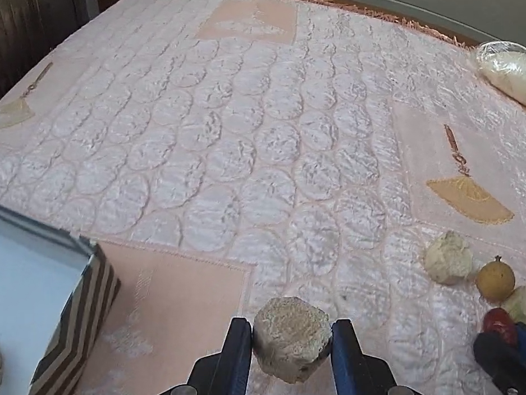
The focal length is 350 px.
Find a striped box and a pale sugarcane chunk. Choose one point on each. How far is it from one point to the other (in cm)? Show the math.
Striped box: at (85, 331), depth ≈ 12.6 cm
Pale sugarcane chunk: at (291, 344), depth ≈ 11.1 cm
Offset in the image plane ≈ 8.8 cm
Depth offset = 12.6 − 11.1 = 1.5 cm
Straight-line distance = √(offset in the image plane² + depth offset²) = √(8.8² + 1.5²) = 8.9 cm
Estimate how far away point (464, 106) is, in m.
0.294
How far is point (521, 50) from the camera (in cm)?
28.3
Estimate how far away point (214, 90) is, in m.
0.245
